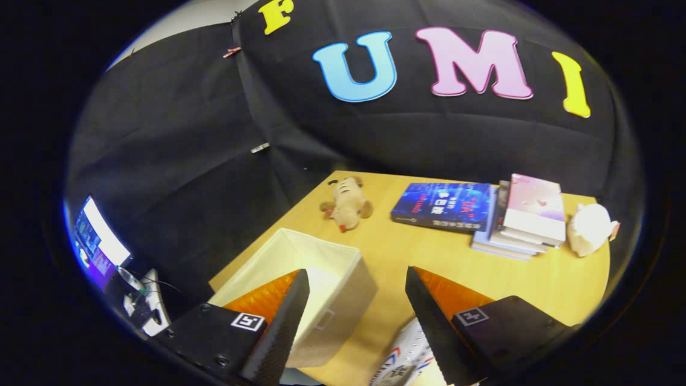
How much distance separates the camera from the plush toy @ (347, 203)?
61.7 cm

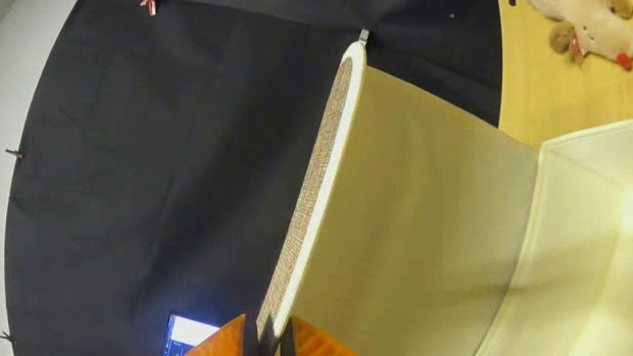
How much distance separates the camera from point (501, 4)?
59.2 cm

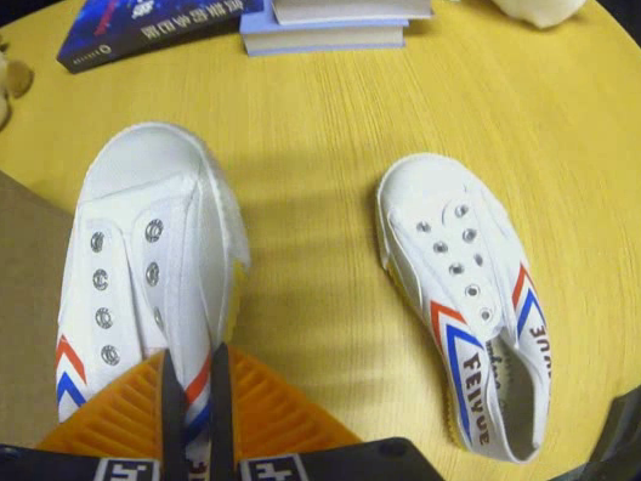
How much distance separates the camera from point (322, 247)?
29.9 cm

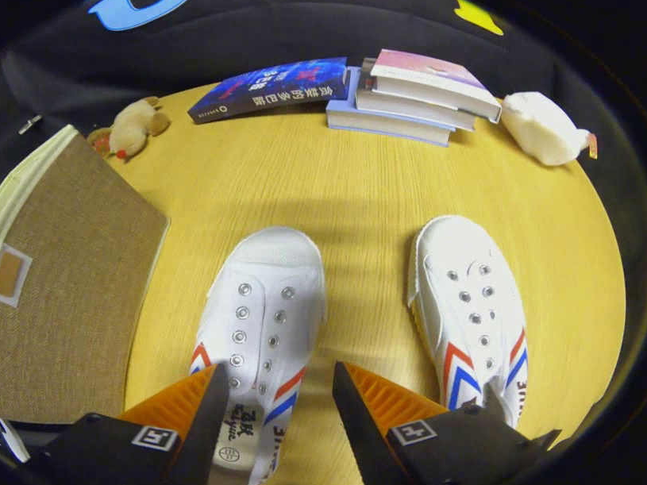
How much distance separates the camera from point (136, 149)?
35.8 cm

